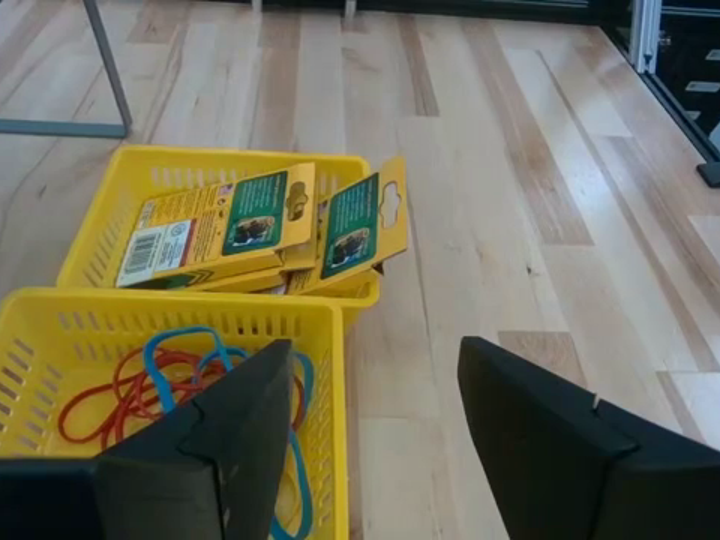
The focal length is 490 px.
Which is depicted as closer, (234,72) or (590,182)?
(590,182)

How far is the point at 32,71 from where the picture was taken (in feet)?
1.415

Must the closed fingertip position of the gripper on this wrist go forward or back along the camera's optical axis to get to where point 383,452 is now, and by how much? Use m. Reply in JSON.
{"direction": "forward", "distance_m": 0.134}

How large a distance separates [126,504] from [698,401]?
0.329 metres

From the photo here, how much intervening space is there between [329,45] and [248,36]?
0.087 meters

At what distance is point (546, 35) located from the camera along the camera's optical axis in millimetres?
580

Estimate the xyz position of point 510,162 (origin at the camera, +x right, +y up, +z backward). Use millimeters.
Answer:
(125, 89, -412)

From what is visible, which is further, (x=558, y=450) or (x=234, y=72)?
(x=234, y=72)

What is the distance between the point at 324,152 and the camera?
39.7 cm

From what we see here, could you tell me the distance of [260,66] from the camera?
0.473 meters

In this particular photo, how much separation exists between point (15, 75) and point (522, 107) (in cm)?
47.1

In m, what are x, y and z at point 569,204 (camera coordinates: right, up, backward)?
(0.162, 0.051, -0.384)

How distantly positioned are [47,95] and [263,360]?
44.3 centimetres

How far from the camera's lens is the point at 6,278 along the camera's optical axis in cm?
28.6

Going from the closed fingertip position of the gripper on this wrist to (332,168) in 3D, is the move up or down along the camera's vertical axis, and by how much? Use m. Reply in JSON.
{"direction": "up", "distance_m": 0.083}

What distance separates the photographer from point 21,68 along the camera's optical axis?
1.421 feet

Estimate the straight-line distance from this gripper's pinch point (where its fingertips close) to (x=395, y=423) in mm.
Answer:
158

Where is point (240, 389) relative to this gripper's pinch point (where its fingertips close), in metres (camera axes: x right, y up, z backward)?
(-0.024, 0.001, 0.033)

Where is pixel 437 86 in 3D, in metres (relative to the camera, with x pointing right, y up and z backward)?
(0.075, 0.180, -0.481)

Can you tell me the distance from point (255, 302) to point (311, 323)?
0.028 m

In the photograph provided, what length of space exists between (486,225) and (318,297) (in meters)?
0.178

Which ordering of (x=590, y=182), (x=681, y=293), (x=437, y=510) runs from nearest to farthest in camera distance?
1. (x=437, y=510)
2. (x=681, y=293)
3. (x=590, y=182)

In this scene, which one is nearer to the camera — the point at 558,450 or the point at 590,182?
the point at 558,450

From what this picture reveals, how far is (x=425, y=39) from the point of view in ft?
1.784

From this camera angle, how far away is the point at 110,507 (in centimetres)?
3.4

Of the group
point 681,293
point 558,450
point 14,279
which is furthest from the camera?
point 681,293

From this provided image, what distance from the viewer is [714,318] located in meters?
0.324
